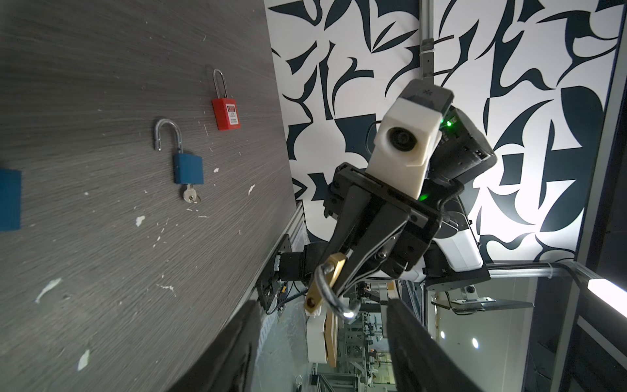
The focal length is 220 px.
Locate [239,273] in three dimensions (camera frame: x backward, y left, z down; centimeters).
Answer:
(-38.5, 14.3, 14.2)

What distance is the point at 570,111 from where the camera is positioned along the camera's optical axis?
633 mm

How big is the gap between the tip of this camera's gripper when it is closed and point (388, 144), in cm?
10.6

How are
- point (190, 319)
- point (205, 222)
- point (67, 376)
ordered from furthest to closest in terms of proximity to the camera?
point (205, 222) > point (190, 319) > point (67, 376)

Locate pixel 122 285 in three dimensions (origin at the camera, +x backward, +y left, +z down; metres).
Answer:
(-0.199, 0.180, 0.083)

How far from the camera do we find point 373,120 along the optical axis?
0.714 metres

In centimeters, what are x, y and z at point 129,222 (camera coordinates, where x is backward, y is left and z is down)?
(-20.9, 18.3, 3.2)

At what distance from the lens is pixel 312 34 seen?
66.9cm

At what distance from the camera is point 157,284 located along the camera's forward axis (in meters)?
0.233

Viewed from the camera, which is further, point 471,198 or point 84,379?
point 471,198

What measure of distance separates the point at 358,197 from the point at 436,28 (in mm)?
686

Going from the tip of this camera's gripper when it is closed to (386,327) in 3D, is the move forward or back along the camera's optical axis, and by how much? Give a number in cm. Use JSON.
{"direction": "back", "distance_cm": 1.7}

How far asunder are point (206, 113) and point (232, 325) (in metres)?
0.326

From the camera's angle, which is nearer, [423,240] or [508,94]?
[423,240]

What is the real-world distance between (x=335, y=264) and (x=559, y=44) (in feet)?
2.917

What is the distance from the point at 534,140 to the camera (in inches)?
26.17

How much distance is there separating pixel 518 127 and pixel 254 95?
2.509 ft

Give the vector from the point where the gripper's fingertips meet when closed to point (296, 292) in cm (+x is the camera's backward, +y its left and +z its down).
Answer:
(-54.6, 7.0, 23.7)

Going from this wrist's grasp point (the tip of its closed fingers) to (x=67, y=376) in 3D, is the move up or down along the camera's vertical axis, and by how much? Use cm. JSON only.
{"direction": "down", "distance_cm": 7.7}

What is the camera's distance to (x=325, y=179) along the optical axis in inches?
31.02

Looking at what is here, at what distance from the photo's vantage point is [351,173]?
0.200m

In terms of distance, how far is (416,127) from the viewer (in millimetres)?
131

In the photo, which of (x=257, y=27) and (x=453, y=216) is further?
(x=257, y=27)

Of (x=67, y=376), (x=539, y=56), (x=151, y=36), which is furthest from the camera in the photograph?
(x=539, y=56)

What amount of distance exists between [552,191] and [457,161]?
771mm

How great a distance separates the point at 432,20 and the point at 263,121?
1.751ft

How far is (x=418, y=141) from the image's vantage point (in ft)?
0.454
